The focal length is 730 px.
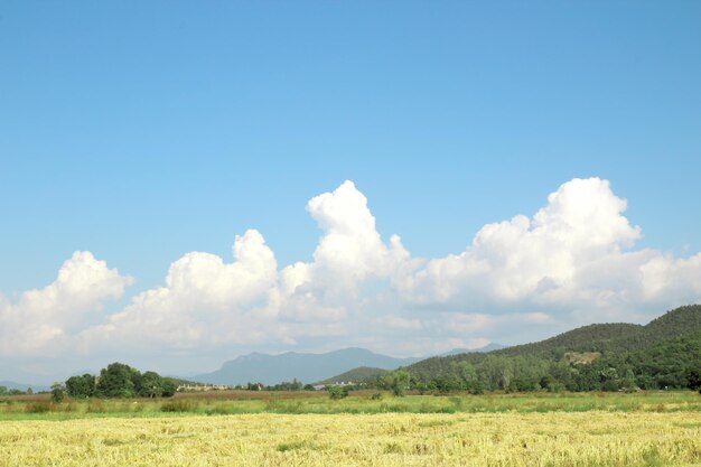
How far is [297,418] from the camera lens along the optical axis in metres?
44.9

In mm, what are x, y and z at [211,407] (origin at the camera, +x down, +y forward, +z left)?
(14578, 61625, 11709)

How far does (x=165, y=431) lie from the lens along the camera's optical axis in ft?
114

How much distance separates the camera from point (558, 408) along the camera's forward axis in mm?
56406

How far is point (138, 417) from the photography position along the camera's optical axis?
50.7m

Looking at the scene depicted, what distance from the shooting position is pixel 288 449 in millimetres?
26234

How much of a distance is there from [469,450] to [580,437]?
6.19 metres

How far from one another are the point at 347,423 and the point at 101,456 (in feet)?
50.2

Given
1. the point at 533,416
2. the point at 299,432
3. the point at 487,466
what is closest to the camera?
the point at 487,466

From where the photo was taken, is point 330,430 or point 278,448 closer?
point 278,448

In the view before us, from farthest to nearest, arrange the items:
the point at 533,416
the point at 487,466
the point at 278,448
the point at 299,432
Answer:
the point at 533,416, the point at 299,432, the point at 278,448, the point at 487,466

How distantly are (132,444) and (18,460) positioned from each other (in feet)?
18.9

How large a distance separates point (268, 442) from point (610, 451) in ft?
41.2

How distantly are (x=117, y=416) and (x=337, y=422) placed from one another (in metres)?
22.9

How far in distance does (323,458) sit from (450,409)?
36822 mm

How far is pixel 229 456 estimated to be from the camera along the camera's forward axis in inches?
937

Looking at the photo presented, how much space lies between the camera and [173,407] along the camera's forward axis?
201 ft

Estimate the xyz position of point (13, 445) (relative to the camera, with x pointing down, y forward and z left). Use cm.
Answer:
(822, 2850, 1307)

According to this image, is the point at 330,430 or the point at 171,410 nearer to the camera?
the point at 330,430

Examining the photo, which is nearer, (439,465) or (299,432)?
(439,465)

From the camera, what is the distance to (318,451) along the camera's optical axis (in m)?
24.7

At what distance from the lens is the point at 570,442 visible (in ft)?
84.8

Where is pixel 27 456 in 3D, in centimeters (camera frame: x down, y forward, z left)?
(748, 2462, 1084)
